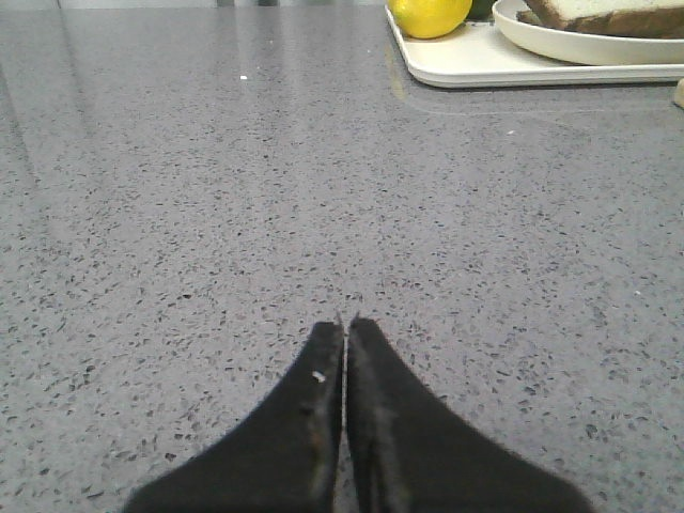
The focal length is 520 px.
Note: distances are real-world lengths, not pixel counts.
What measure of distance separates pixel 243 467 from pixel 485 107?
0.330 m

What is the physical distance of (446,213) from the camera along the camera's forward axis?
0.246 metres

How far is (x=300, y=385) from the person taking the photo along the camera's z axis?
89 mm

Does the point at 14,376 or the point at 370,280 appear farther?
the point at 370,280

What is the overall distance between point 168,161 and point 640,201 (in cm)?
24.6

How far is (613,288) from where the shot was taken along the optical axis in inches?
7.84

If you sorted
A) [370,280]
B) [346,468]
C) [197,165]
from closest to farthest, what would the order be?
[346,468], [370,280], [197,165]

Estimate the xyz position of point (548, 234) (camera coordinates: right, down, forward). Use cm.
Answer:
(9.0, 0.1, 22.9)

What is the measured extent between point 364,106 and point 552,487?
0.326 m

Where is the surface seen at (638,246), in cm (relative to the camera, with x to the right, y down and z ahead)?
(12.3, 0.6, 22.0)

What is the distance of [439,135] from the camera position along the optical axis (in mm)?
321

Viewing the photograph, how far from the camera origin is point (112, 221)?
0.246 m

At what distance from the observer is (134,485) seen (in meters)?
0.139

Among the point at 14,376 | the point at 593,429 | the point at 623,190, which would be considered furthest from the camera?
the point at 623,190

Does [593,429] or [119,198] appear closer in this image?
[593,429]

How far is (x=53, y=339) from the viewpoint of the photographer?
0.184 meters

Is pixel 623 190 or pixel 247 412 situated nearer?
pixel 247 412

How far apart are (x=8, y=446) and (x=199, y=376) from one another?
0.179 feet

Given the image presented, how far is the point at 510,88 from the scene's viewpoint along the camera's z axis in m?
0.385

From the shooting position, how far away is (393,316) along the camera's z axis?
189 millimetres

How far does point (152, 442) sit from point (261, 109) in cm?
25.8

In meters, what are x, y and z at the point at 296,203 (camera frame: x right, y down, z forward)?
(-0.023, -0.014, 0.256)

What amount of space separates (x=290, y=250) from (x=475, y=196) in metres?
0.098
